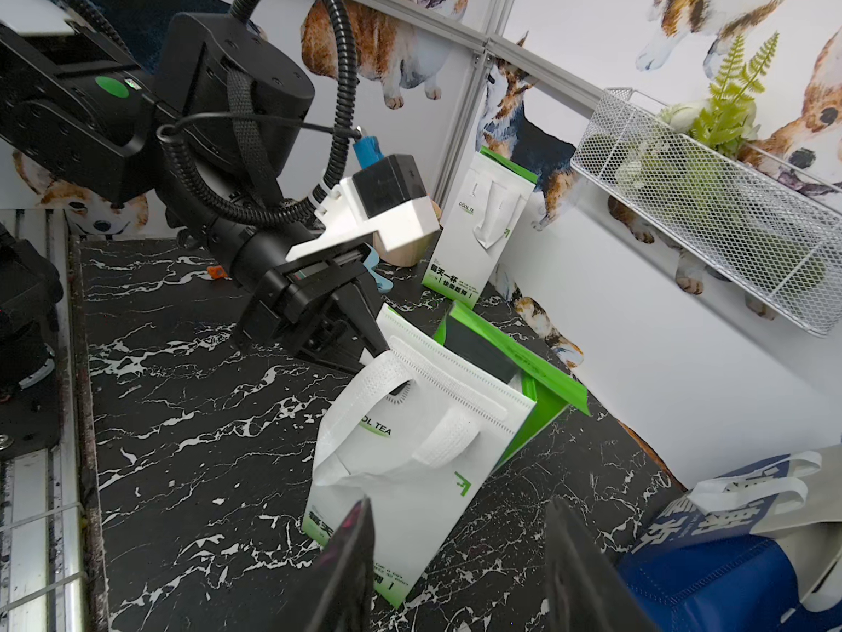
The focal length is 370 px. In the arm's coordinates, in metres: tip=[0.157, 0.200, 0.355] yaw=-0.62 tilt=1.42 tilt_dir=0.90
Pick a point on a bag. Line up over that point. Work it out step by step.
Bag: pixel (410, 445)
Going straight down, the gripper lands: below the picture
Offset right in the picture: about 0.005 m
Offset up in the picture: about 0.106 m
Picture right, in the arm's axes = (cos(yaw), sin(yaw)) = (cos(-0.62), sin(-0.62)) = (0.814, -0.581)
Picture up, in the arm's axes = (-sin(yaw), cos(yaw)) = (0.581, 0.814)
Move = offset right * picture right + offset up * picture up = 0.005 * (0.814, -0.581) + 0.106 * (0.581, 0.814) = (0.066, 0.083) m
Target = tip + move = (0.157, 0.200) + (0.066, 0.083) = (0.223, 0.283) m
Distance to move = sqrt(0.066^2 + 0.083^2) = 0.106 m
Lined up to begin with (within 0.02 m)? 0.106 >= 0.02, so no
